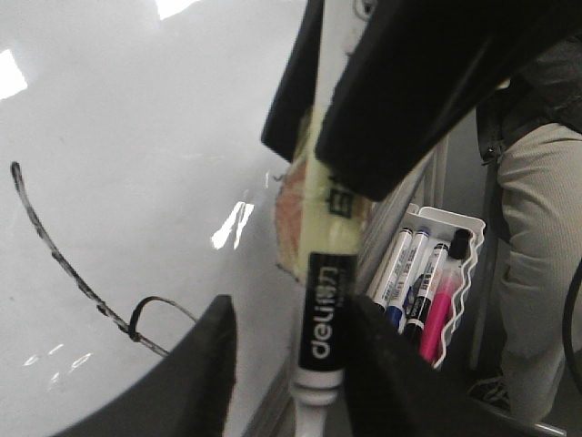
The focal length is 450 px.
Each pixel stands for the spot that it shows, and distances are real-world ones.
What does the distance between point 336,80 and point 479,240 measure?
0.45 m

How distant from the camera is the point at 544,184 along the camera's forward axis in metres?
0.74

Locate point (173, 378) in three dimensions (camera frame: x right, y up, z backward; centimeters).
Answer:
(-2.0, -3.0, -7.5)

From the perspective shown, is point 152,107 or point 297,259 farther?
point 152,107

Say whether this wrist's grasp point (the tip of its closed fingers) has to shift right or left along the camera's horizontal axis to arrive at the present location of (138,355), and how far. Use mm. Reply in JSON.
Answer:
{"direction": "left", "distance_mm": 56}

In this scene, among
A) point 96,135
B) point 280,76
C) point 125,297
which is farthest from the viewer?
point 280,76

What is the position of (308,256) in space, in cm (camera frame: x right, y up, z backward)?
(0.4, -1.3, -10.1)

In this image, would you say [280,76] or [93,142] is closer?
[93,142]

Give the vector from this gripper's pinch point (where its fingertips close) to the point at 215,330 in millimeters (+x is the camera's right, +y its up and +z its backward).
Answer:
(-15, 7, 25)

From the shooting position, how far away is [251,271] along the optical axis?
0.685 feet

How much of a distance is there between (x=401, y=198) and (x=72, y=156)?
8.09 inches

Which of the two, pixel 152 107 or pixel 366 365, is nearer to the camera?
pixel 366 365

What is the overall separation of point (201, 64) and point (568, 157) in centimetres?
70.1

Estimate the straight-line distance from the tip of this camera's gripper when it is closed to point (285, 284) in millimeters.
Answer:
102

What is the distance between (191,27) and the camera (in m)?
0.25

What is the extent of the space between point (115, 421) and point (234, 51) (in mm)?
236

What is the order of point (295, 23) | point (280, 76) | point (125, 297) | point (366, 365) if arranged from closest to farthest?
point (366, 365), point (125, 297), point (280, 76), point (295, 23)

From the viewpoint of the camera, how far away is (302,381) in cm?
10.0

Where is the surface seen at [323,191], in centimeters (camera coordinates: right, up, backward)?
(0.7, 0.2, -10.1)

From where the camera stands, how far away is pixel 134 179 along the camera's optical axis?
194 mm

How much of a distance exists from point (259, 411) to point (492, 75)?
0.509 ft

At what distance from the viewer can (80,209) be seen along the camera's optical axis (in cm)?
17.4

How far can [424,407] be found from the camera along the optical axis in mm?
69

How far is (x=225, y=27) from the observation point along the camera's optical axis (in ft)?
0.89

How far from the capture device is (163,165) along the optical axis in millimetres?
206

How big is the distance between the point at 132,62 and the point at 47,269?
0.359 ft

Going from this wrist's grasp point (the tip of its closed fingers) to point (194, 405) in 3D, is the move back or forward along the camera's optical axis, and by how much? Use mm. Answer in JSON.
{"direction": "back", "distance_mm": 48}
